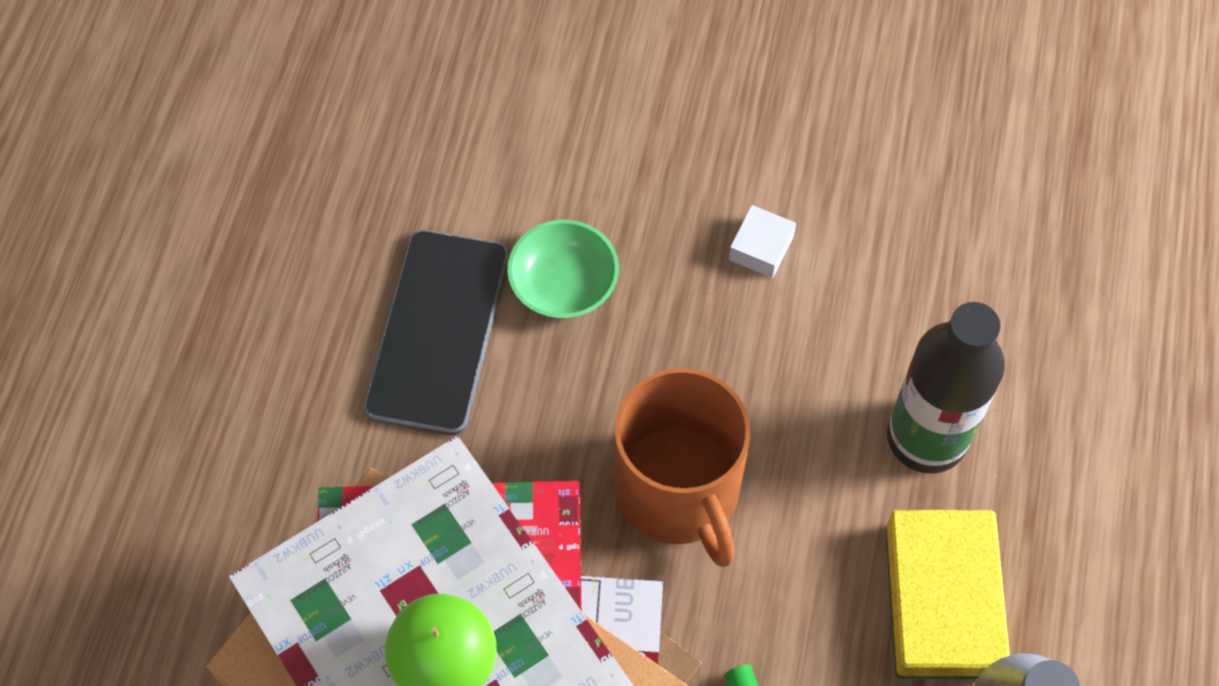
[INFO] straight-line distance pixel (936, 559) to the bowl at (563, 268): 0.34 metres
[INFO] Distance (pixel (346, 642), the sponge at (945, 593)): 0.39 metres
[INFO] measured depth of the bowl at (563, 268): 1.27 metres
